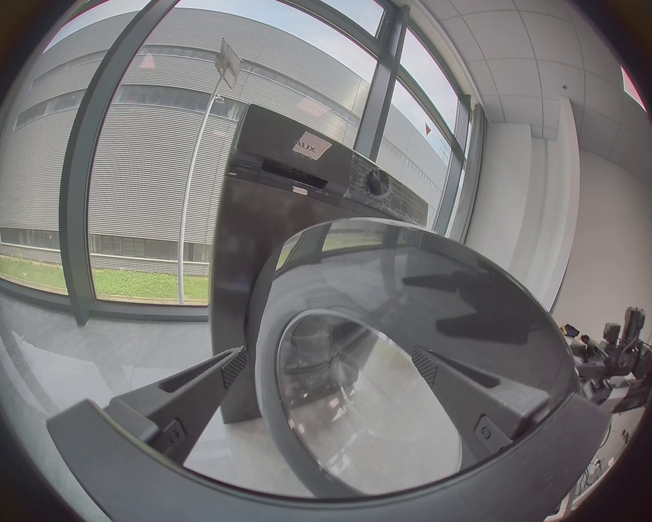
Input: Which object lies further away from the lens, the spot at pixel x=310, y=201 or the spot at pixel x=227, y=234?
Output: The spot at pixel x=310, y=201
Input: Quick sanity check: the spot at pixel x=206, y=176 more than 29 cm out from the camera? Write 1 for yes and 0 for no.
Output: 1
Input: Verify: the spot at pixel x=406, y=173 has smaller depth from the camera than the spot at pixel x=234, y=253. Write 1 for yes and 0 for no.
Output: 0
